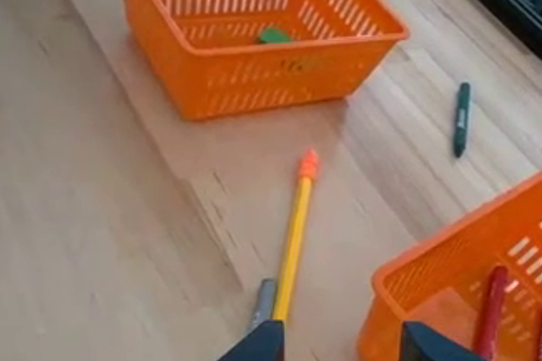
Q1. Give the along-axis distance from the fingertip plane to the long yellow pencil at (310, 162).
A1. In the pointing direction, the distance still to close between the jaws and the long yellow pencil at (310, 162) is 21.2 cm.

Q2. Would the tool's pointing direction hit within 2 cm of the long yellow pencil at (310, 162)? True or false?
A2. True.

